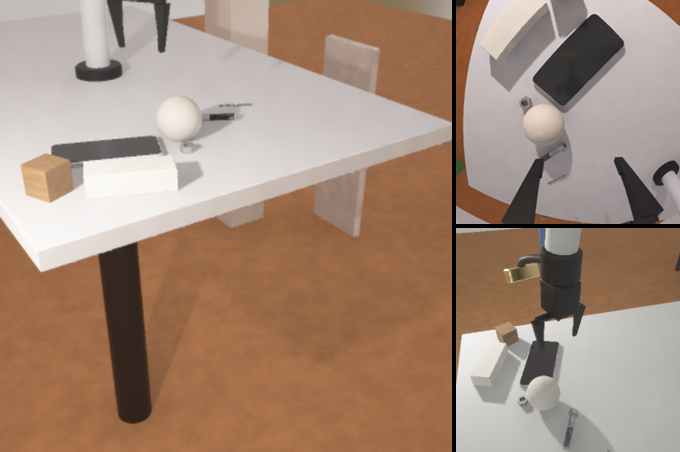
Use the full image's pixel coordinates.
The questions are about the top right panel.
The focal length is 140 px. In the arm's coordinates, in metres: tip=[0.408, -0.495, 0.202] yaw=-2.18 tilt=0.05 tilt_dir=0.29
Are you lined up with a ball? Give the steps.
Ball: at (543, 125)
Going straight down, the gripper lands at: (575, 109)
Gap right in the picture ~ -0.044 m
Gap up in the picture ~ 0.001 m
Picture right, in the arm's axes = (cos(yaw), sin(yaw)) = (cos(-2.18), sin(-2.18)) = (-0.572, -0.820)
Picture up, in the arm's axes = (-sin(yaw), cos(yaw)) = (0.820, -0.572)
Move = gap right * picture right + gap up * picture up = -0.044 * (-0.572, -0.820) + 0.001 * (0.820, -0.572) = (0.026, 0.036) m
Target = tip + move = (0.408, -0.495) + (0.026, 0.036) = (0.434, -0.459) m
Distance to move = sqrt(0.026**2 + 0.036**2) = 0.044 m
Lined up (within 0.02 m)? 0.044 >= 0.02, so no
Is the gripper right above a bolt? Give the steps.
Bolt: at (555, 151)
Going straight down, the gripper lands at: (575, 109)
Gap right in the picture ~ -0.035 m
Gap up in the picture ~ -0.082 m
Picture right, in the arm's axes = (cos(yaw), sin(yaw)) = (cos(-2.18), sin(-2.18)) = (-0.572, -0.820)
Picture up, in the arm's axes = (-sin(yaw), cos(yaw)) = (0.820, -0.572)
Move = gap right * picture right + gap up * picture up = -0.035 * (-0.572, -0.820) + (-0.082) * (0.820, -0.572) = (-0.047, 0.076) m
Target = tip + move = (0.408, -0.495) + (-0.047, 0.076) = (0.361, -0.419) m
Distance to move = sqrt((-0.047)**2 + 0.076**2) = 0.089 m
Lined up (within 0.02 m)? 0.089 >= 0.02, so no
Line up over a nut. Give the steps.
Nut: at (523, 104)
Going straight down, the gripper lands at: (575, 109)
Gap right in the picture ~ -0.091 m
Gap up in the picture ~ 0.010 m
Picture right, in the arm's axes = (cos(yaw), sin(yaw)) = (cos(-2.18), sin(-2.18)) = (-0.572, -0.820)
Picture up, in the arm's axes = (-sin(yaw), cos(yaw)) = (0.820, -0.572)
Move = gap right * picture right + gap up * picture up = -0.091 * (-0.572, -0.820) + 0.010 * (0.820, -0.572) = (0.060, 0.069) m
Target = tip + move = (0.408, -0.495) + (0.060, 0.069) = (0.468, -0.426) m
Distance to move = sqrt(0.060**2 + 0.069**2) = 0.091 m
Lined up before the move (within 0.02 m)? 0.091 >= 0.02, so no
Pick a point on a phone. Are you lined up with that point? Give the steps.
Phone: at (578, 59)
Going straight down, the gripper lands at: (575, 109)
Gap right in the picture ~ 0.003 m
Gap up in the picture ~ 0.085 m
Picture right, in the arm's axes = (cos(yaw), sin(yaw)) = (cos(-2.18), sin(-2.18)) = (-0.572, -0.820)
Picture up, in the arm's axes = (-sin(yaw), cos(yaw)) = (0.820, -0.572)
Move = gap right * picture right + gap up * picture up = 0.003 * (-0.572, -0.820) + 0.085 * (0.820, -0.572) = (0.068, -0.051) m
Target = tip + move = (0.408, -0.495) + (0.068, -0.051) = (0.476, -0.546) m
Distance to move = sqrt(0.068**2 + (-0.051)**2) = 0.085 m
Lined up (within 0.02 m)? 0.085 >= 0.02, so no
